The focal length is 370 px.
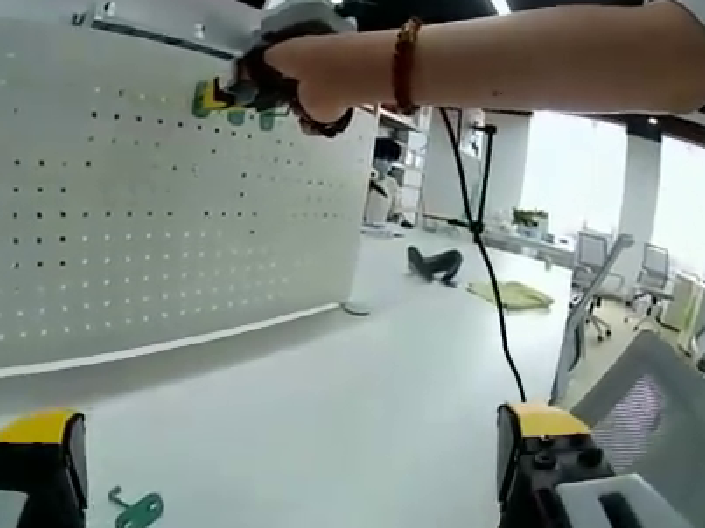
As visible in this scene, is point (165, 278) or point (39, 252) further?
point (165, 278)

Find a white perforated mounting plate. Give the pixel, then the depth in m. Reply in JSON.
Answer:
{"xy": [102, 207], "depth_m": 0.313}

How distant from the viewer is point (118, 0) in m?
1.823

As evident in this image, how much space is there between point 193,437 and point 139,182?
0.269 m

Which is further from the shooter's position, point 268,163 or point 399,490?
point 268,163

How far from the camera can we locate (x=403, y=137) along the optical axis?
4786 mm

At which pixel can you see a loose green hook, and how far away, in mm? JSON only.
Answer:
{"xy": [137, 514], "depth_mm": 176}

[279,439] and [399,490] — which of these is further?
[279,439]

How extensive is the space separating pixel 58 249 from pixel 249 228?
25.6cm

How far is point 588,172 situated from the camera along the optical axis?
465.0 centimetres

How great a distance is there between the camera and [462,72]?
0.611 feet

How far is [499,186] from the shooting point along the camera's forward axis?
17.764ft

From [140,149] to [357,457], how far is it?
1.256 feet

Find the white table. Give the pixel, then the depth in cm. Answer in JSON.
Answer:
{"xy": [294, 425], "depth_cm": 34.9}

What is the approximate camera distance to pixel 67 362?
12.38 inches

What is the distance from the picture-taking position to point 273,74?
0.928 ft

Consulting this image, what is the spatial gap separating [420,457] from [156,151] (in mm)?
424

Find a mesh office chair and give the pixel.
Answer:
(663, 425)

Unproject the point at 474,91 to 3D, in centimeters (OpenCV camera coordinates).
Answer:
(7.5, -9.7, 19.2)

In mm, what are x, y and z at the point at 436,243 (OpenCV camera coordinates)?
(417, -94, 1796)

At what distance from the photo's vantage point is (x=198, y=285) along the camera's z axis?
0.442 meters
